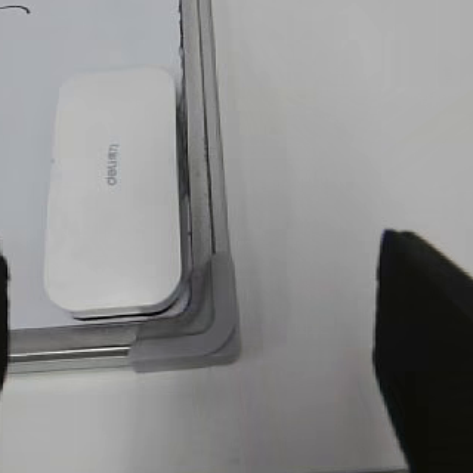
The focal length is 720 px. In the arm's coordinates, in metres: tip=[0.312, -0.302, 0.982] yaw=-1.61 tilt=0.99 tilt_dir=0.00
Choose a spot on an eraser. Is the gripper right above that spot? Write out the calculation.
Eraser: at (114, 192)
Going straight down, the gripper lands at: (210, 466)
Gap right in the image ≈ -0.040 m
Gap up in the image ≈ 0.112 m
Image right, in the arm's axes = (cos(yaw), sin(yaw)) = (cos(-1.61), sin(-1.61)) = (-0.039, -0.999)
Image up, in the arm's axes = (-sin(yaw), cos(yaw)) = (0.999, -0.039)
Move = gap right * image right + gap up * image up = -0.040 * (-0.039, -0.999) + 0.112 * (0.999, -0.039) = (0.113, 0.036) m
Target = tip + move = (0.312, -0.302) + (0.113, 0.036) = (0.425, -0.266) m
Distance to move = sqrt(0.113^2 + 0.036^2) = 0.119 m
Lined up (within 0.02 m)? 0.119 >= 0.02, so no
